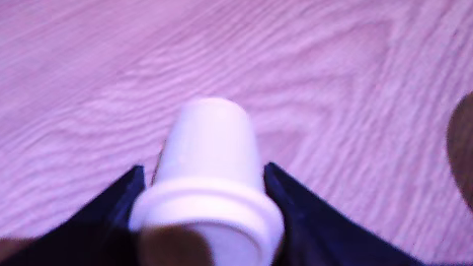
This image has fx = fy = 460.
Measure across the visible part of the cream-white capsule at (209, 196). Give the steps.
Real size: about 3.2 cm
Opposite edges: (129, 224), (262, 179)
Size in pixels = sqrt((262 - 129)^2 + (224 - 179)^2) = 140 px
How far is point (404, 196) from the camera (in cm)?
13.7
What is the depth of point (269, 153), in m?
0.146
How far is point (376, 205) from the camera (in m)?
0.135
